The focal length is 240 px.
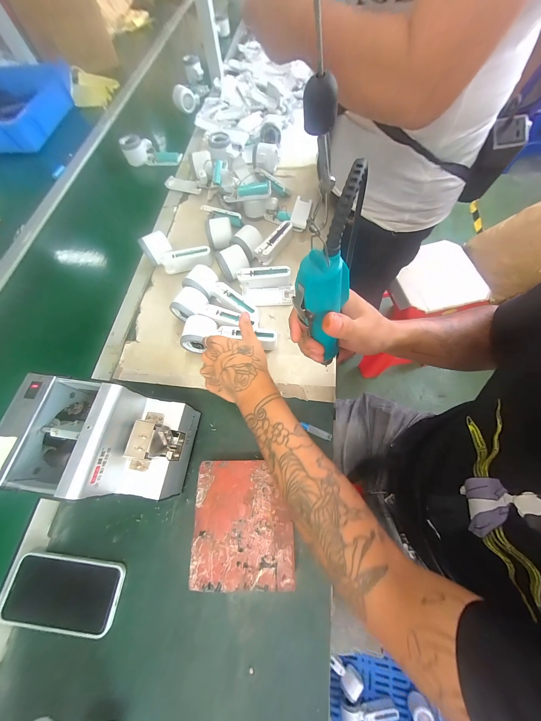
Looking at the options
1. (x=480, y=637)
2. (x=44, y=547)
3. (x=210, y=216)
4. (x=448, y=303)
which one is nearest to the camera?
(x=480, y=637)

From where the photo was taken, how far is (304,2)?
34.0 cm

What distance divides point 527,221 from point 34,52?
2.10 meters

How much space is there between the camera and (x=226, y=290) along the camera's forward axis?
45.8 cm

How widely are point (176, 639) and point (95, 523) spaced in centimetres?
18.6

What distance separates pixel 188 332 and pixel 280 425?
0.772 feet

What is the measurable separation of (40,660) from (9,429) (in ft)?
0.95

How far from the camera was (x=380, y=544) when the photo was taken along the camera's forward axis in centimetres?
23.0

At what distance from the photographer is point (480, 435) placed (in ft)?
0.86

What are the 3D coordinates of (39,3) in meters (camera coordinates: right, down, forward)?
(-0.802, -1.241, 0.836)

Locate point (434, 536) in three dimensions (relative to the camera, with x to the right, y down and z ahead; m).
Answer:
(0.215, 0.231, 0.317)

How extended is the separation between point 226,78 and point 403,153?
0.80 meters

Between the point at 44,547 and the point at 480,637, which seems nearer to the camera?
the point at 480,637

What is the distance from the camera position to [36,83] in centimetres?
88.6

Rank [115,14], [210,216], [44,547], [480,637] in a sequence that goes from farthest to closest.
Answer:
[115,14], [210,216], [44,547], [480,637]

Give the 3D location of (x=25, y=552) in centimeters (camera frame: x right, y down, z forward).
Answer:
(-34.6, 27.1, 34.0)

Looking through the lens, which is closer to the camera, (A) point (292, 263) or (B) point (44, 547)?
(B) point (44, 547)

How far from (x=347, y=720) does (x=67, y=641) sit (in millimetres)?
959

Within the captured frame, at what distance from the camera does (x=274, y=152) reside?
1.976 ft

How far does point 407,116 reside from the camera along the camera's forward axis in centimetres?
30.6

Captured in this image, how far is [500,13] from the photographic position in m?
0.23

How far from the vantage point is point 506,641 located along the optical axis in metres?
0.15

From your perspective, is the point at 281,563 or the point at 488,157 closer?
the point at 281,563
